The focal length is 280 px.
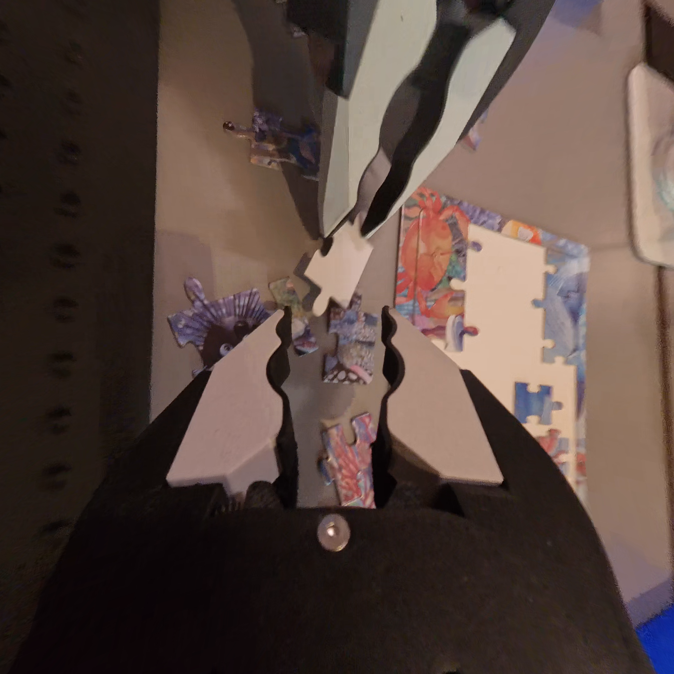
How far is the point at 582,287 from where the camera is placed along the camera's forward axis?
0.276 meters

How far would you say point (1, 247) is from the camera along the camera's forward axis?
0.353 feet

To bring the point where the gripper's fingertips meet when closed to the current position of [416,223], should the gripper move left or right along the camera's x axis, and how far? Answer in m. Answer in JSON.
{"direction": "right", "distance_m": 0.057}

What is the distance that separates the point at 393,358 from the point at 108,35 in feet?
0.616

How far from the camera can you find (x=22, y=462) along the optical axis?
0.351 feet

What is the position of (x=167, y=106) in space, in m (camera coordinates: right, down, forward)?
(-0.089, -0.122, 0.149)

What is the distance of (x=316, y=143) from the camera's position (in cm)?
17.9

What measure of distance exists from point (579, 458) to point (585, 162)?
29.3 centimetres

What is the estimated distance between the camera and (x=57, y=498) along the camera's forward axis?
0.110 meters

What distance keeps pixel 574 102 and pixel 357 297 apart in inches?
12.75

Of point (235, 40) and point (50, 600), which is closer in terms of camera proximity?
point (50, 600)

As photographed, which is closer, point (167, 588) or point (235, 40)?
point (167, 588)

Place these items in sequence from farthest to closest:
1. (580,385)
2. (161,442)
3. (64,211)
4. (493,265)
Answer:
1. (580,385)
2. (493,265)
3. (64,211)
4. (161,442)

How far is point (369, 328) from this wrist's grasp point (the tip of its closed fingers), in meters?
0.042

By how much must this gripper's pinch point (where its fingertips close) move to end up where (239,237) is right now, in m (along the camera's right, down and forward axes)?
(-0.056, -0.042, 0.008)

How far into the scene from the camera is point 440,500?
65 millimetres

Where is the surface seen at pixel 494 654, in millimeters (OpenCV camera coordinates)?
(21, 42, 38)

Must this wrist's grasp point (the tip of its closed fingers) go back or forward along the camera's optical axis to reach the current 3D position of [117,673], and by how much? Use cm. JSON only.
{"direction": "back", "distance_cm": 11.7}

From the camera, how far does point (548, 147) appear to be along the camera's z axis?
26.6cm

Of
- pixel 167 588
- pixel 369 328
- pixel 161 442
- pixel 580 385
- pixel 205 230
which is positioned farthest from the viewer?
pixel 580 385

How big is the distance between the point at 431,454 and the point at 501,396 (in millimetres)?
198

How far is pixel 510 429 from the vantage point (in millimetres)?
73

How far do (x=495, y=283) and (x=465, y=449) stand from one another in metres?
0.206

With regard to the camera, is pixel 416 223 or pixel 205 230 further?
pixel 416 223

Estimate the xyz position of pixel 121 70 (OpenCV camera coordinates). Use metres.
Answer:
(-0.098, -0.121, 0.128)

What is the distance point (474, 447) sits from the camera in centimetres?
6.9

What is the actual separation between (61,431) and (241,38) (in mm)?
224
